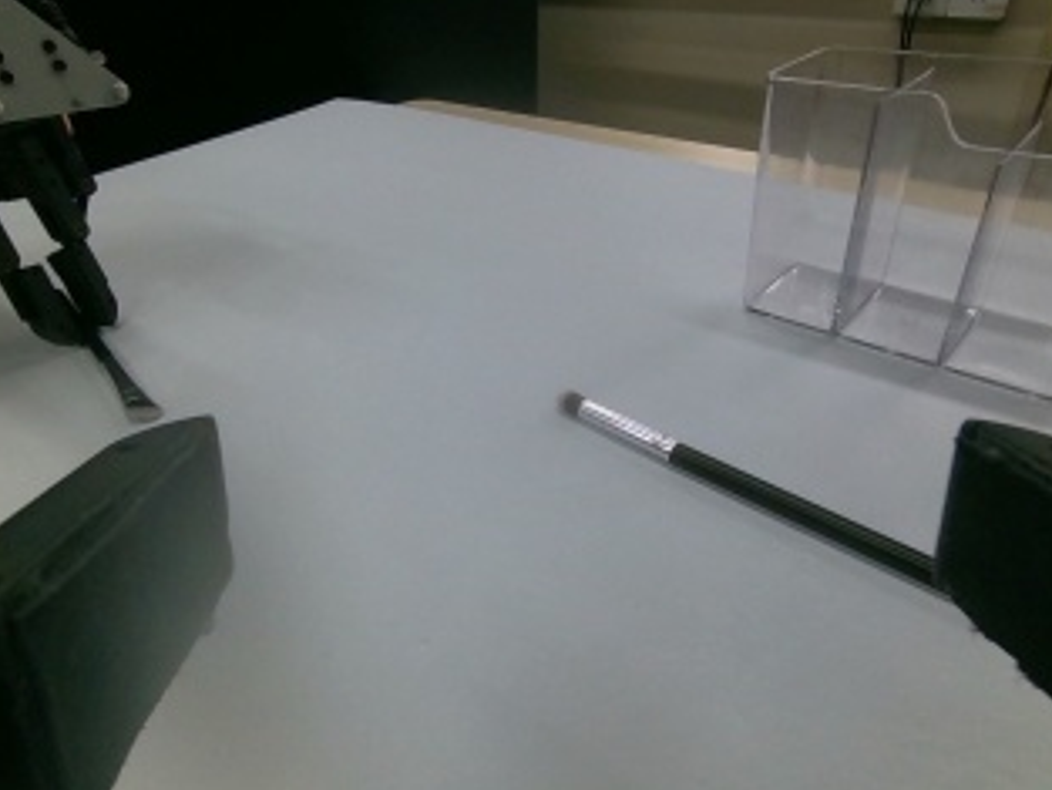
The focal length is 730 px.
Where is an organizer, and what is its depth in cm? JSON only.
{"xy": [966, 173], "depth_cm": 24.2}
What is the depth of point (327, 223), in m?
0.450
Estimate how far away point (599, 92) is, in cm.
174.6
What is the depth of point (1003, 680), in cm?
17.7
